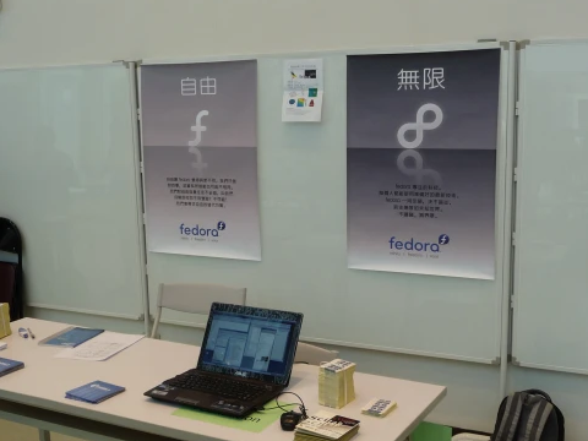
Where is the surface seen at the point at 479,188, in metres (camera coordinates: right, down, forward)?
(0.84, -0.15, 3.02)

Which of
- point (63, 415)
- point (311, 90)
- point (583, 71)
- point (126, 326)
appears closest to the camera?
point (63, 415)

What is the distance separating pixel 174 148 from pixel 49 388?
1.77 m

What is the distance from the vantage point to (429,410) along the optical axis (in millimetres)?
2080

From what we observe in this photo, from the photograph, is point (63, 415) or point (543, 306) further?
point (543, 306)

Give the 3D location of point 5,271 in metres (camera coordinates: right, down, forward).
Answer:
(-1.80, 0.32, 4.43)

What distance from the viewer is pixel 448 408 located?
3.28 metres

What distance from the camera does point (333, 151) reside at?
3.34 meters

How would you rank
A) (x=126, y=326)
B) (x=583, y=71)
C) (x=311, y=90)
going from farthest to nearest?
1. (x=126, y=326)
2. (x=311, y=90)
3. (x=583, y=71)

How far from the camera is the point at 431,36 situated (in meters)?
3.09

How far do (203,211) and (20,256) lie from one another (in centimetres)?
144

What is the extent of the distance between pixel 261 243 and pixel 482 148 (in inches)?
49.5

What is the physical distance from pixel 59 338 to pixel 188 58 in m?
1.63

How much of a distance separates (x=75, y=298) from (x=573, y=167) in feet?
9.81

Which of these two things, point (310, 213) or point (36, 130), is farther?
point (36, 130)

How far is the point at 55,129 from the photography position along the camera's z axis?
4.19m

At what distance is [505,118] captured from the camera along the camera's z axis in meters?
2.95

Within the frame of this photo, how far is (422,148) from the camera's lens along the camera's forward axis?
3.11 metres

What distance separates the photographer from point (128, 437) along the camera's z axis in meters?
2.19

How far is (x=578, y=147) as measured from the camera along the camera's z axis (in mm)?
2838

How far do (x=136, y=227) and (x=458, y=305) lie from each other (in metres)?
1.90

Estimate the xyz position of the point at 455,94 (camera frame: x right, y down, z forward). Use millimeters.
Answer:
(724, -563, 3020)
